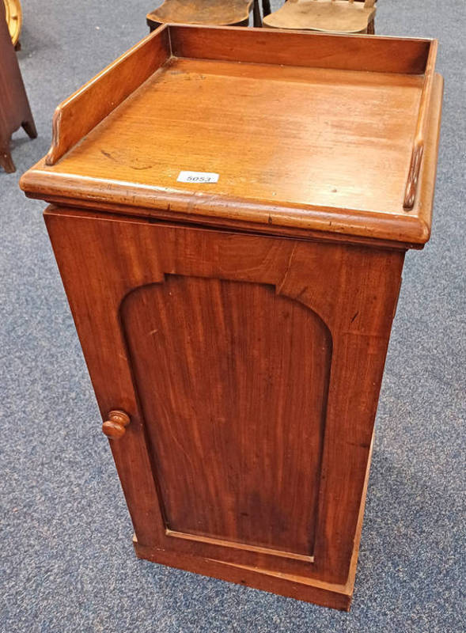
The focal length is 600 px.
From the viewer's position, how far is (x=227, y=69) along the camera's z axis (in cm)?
103

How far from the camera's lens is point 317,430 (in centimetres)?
86

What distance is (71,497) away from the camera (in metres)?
1.33

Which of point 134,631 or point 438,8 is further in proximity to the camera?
point 438,8

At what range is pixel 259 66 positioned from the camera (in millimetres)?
1037

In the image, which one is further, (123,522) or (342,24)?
(342,24)

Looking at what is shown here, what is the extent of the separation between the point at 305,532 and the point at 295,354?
0.40 metres

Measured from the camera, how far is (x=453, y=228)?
2.09 meters

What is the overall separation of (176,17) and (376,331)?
206 cm

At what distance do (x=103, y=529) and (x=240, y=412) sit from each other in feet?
1.87

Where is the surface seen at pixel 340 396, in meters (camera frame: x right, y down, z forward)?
(0.14, 0.11, 0.80)

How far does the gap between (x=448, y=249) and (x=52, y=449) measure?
140cm

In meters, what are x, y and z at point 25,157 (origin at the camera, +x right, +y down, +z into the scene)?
(-0.89, -0.68, 2.57)

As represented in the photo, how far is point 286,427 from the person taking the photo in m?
0.88

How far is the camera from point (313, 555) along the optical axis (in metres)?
1.05

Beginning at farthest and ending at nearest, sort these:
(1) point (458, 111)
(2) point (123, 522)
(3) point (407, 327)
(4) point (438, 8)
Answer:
(4) point (438, 8) > (1) point (458, 111) > (3) point (407, 327) > (2) point (123, 522)

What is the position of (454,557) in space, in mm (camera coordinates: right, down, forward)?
(445, 484, 1199)

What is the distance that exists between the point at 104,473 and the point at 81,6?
3731mm

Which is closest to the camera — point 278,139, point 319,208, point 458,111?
point 319,208

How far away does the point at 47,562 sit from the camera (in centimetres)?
122

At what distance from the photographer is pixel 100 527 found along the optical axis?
1275 mm

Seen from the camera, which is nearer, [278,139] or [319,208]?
[319,208]

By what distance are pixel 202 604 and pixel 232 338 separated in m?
0.63
